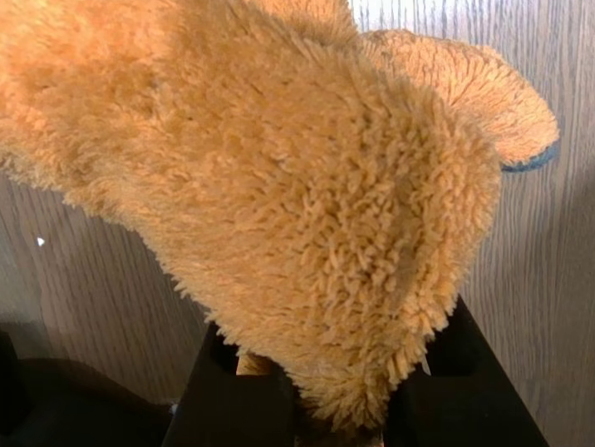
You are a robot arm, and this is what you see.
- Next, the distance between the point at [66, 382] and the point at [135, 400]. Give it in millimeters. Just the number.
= 74
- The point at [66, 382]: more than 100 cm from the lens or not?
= No
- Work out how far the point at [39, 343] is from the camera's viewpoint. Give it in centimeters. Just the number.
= 52.9
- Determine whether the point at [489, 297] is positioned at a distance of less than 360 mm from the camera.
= No
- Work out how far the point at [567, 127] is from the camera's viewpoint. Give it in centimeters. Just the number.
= 45.9
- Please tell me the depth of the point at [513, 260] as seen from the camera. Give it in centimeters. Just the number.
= 51.2
